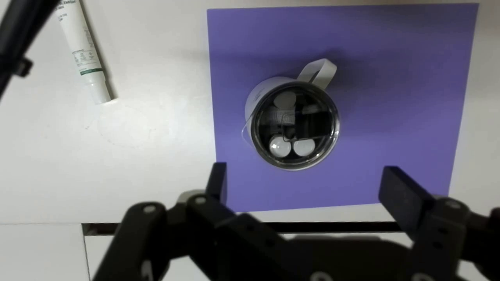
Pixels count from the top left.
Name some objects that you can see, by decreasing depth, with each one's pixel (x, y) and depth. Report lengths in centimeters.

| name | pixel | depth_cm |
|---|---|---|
| purple paper sheet | [398, 89] | 37.2 |
| white tube | [69, 13] | 30.4 |
| white mug | [316, 75] | 28.1 |

